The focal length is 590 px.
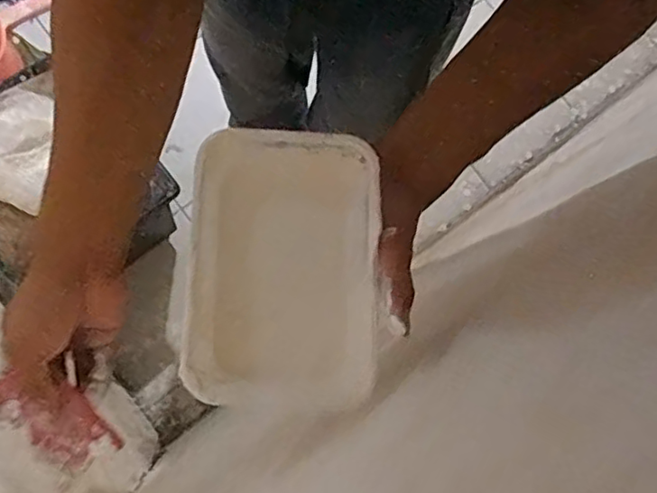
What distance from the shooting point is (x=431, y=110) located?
1.401ft

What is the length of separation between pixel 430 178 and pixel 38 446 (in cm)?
35.0

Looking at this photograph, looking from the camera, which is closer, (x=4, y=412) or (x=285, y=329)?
(x=285, y=329)

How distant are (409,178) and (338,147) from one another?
6.3 cm

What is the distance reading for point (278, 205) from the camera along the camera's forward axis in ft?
1.295

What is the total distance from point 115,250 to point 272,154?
0.141 m

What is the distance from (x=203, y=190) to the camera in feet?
1.241

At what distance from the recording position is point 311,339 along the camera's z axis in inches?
15.21

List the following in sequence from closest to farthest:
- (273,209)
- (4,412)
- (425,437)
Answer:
(425,437), (273,209), (4,412)

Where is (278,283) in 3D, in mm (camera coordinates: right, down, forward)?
(-33, 24, 393)

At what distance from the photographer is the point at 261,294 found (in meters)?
0.389

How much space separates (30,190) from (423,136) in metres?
0.579

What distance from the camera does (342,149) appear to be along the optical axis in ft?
1.274

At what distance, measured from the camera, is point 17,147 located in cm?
78.6

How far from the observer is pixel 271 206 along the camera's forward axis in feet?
1.292

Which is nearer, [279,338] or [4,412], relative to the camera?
[279,338]

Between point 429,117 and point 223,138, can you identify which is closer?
point 223,138

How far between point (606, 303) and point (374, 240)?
0.462ft

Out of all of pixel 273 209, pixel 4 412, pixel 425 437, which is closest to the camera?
pixel 425 437

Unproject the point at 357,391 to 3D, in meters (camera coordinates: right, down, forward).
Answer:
(0.018, 0.091, 0.372)

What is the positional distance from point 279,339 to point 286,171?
0.362 feet

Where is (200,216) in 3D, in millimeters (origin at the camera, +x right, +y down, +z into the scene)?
(-81, -19, 376)

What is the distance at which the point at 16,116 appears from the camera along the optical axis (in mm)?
791
